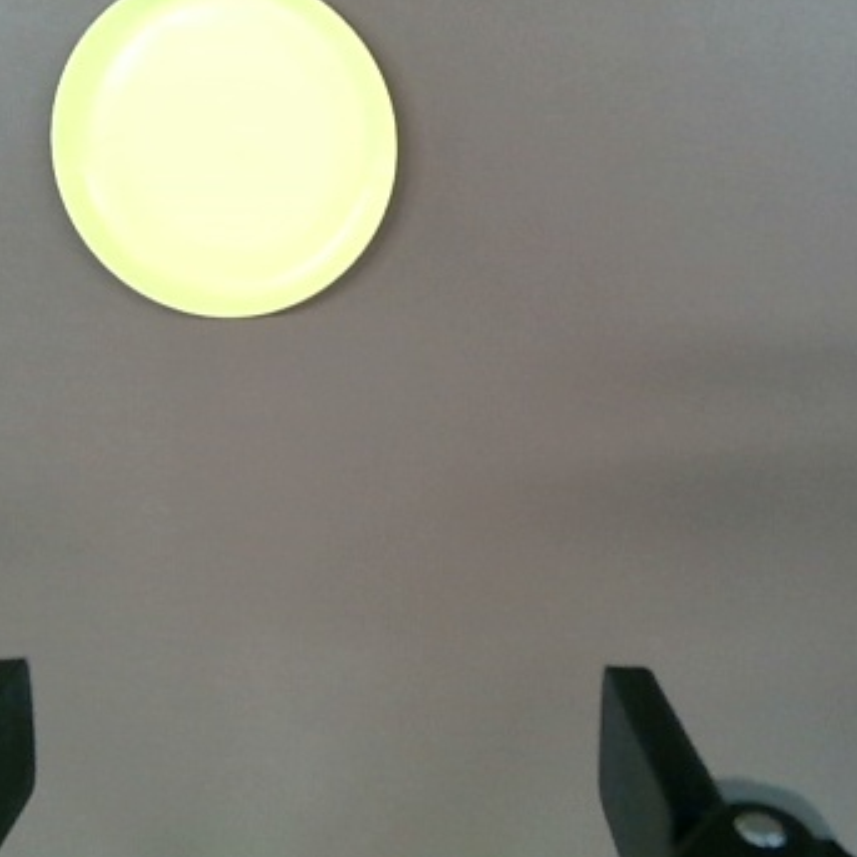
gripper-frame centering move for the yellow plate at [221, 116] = 7.9 centimetres left / 13.8 centimetres up
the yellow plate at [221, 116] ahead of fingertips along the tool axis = 38.5 centimetres
